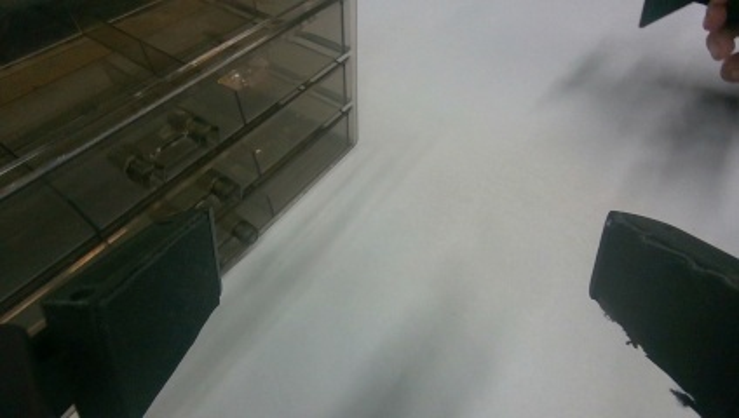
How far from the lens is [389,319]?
0.193 m

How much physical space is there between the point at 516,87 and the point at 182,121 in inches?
10.41

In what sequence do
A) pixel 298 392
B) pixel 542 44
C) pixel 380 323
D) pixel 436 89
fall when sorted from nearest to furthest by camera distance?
1. pixel 298 392
2. pixel 380 323
3. pixel 436 89
4. pixel 542 44

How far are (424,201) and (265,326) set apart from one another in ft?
0.388

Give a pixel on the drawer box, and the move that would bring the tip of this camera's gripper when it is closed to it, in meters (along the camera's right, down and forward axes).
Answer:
(166,138), offset (-0.084, -0.034, 0.025)

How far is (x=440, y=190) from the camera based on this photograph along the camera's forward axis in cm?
24.4

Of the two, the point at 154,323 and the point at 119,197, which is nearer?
the point at 154,323

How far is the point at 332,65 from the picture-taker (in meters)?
0.199

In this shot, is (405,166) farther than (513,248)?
Yes

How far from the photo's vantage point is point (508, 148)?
0.268m

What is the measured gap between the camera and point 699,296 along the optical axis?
63 mm

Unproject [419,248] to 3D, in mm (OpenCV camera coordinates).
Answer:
(29, 22, 218)

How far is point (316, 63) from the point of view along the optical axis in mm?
189

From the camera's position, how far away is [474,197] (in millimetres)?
241

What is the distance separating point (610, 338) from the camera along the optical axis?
19.2 cm

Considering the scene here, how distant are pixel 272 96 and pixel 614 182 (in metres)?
0.227

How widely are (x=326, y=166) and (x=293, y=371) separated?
0.124 meters

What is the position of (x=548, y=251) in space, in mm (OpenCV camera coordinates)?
(105, 25, 221)
